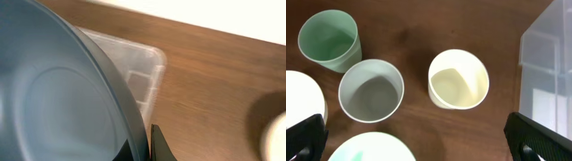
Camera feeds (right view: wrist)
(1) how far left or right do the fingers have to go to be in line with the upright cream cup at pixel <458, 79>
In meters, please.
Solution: 0.067 meters to the right
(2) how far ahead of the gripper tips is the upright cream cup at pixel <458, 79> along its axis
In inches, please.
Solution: 7.7 inches
